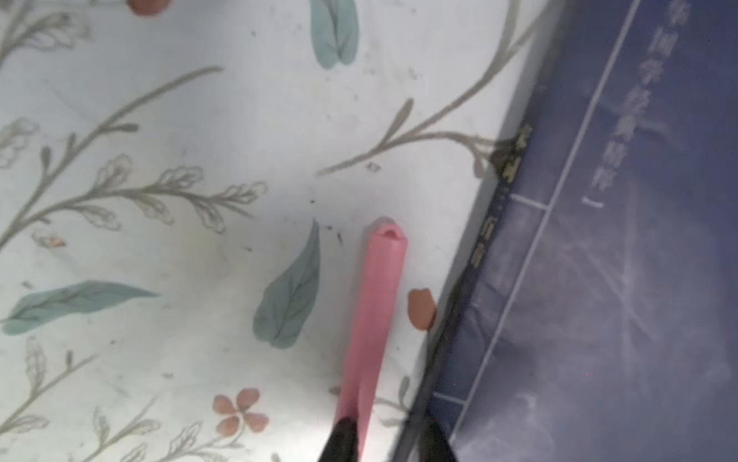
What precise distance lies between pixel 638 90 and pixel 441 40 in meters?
0.042

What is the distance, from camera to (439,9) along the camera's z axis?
76 millimetres

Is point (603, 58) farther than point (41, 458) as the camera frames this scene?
No

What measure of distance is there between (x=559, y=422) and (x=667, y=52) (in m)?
0.083

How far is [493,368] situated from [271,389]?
57mm

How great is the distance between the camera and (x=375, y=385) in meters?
0.097

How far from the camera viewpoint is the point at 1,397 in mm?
97

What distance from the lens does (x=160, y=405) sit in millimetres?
100

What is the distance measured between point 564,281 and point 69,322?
11.6 cm

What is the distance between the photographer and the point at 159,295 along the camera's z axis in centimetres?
9.1

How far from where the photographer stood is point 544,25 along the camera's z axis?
0.077m

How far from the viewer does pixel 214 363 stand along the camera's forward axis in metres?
0.097

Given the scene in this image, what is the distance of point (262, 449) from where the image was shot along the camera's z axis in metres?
0.105

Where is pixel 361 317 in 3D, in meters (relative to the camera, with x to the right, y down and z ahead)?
(-0.002, 0.020, 0.092)

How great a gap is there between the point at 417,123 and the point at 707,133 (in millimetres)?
61

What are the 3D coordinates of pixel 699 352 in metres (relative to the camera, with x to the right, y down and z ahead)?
(0.079, 0.027, 0.085)

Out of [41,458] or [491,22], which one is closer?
[491,22]

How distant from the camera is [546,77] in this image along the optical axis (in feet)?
0.254

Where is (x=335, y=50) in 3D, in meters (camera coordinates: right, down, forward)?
(-0.007, -0.035, 0.078)

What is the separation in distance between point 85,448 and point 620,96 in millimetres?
152

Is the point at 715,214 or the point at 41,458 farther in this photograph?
the point at 41,458
